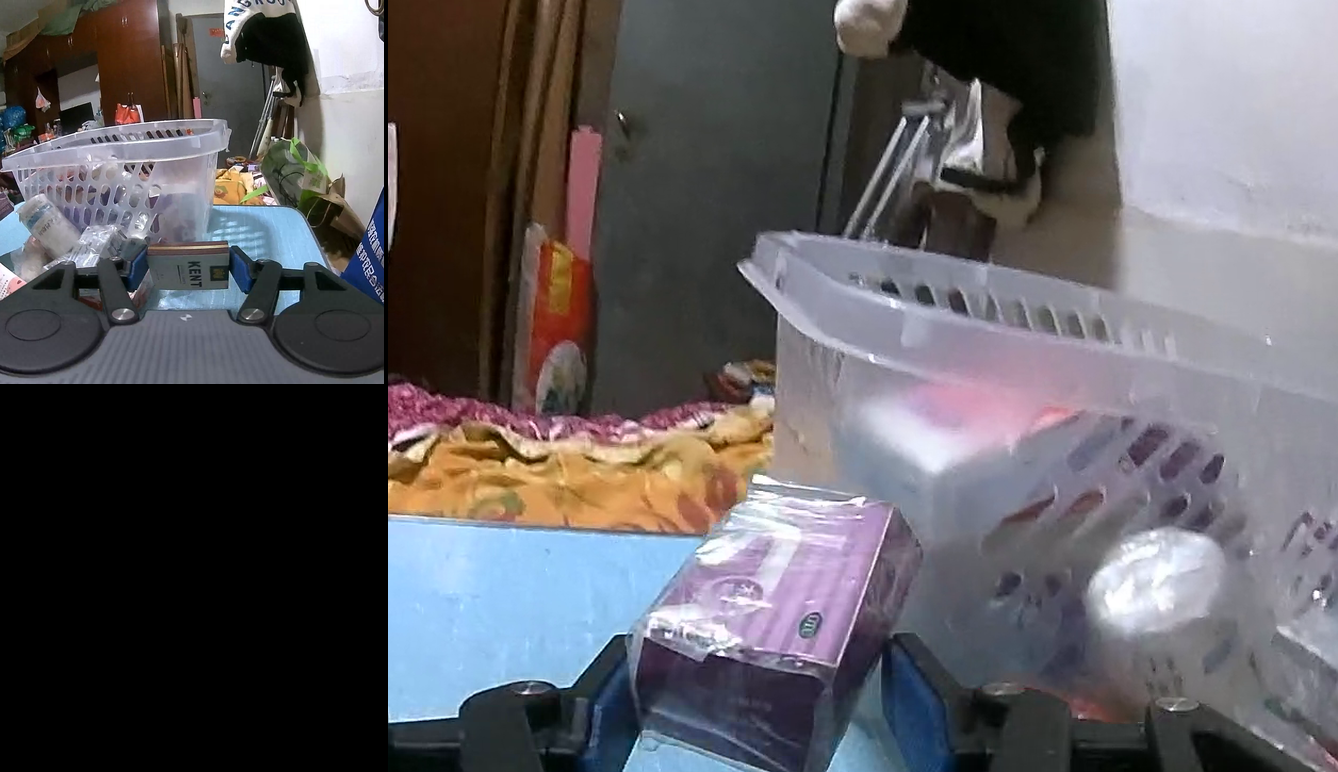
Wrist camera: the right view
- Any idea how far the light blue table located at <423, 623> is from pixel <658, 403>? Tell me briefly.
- It comes to 8.2 ft.
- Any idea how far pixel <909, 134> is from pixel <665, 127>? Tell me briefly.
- It comes to 3.2 ft.
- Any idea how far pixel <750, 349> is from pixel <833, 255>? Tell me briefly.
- It comes to 7.8 ft.
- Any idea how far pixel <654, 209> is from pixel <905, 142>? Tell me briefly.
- It comes to 3.3 ft.
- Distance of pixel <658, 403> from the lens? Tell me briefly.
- It's about 8.7 ft away.
